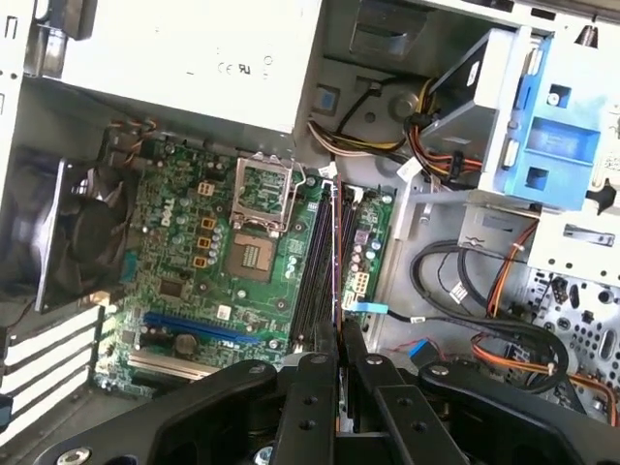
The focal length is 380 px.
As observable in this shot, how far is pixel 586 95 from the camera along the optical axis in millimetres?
195

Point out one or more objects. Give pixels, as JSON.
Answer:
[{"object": "ram", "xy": [336, 263]}]

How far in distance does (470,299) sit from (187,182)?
0.289 m

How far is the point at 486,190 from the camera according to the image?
20.9 cm

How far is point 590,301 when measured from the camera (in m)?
0.289

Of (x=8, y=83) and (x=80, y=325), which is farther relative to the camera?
(x=80, y=325)

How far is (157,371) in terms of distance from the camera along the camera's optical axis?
353mm

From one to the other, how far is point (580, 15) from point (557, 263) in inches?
5.13

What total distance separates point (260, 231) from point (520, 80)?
0.232m

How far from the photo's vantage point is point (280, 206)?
1.152 ft

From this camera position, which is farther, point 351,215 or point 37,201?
point 351,215

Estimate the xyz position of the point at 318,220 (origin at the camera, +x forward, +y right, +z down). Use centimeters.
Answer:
(34.7, 0.7, -1.5)

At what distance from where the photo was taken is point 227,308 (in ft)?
1.179

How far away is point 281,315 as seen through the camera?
361mm

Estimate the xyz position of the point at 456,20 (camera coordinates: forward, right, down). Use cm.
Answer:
(20.6, 7.9, -11.8)

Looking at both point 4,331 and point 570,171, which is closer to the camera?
point 570,171

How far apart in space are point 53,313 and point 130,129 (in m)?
0.151

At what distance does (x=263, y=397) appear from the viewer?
10.6 centimetres
